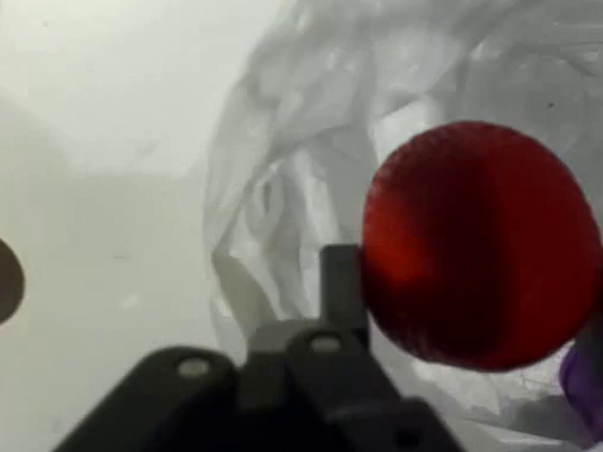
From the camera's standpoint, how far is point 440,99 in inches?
13.85

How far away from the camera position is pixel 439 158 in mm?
154

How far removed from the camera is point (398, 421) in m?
0.101

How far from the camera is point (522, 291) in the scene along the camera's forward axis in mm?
143

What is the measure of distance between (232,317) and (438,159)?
0.151 metres

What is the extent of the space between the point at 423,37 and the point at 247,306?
104 mm

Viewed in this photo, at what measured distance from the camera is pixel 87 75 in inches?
13.76

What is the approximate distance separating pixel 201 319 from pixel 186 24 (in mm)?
132

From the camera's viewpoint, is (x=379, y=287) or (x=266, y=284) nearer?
(x=379, y=287)

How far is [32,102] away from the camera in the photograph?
1.160 feet

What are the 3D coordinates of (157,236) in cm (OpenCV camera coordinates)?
(-6.2, 0.4, 37.8)

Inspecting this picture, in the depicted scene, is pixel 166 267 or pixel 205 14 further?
pixel 166 267

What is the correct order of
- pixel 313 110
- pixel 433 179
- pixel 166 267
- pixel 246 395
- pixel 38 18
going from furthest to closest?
1. pixel 166 267
2. pixel 38 18
3. pixel 313 110
4. pixel 433 179
5. pixel 246 395

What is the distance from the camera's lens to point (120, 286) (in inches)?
15.23

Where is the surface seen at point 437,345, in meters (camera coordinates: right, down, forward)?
(0.023, 0.020, 0.148)

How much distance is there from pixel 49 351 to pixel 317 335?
298mm

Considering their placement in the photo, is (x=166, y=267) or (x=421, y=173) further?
(x=166, y=267)

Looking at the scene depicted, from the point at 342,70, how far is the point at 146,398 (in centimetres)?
17.7

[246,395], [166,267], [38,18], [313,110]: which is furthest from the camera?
[166,267]

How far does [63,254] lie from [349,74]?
0.172 m

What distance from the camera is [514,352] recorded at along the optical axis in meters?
0.146

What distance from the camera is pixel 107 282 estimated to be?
38.6cm

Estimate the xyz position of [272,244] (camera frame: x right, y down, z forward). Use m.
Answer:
(-0.010, 0.006, 0.295)
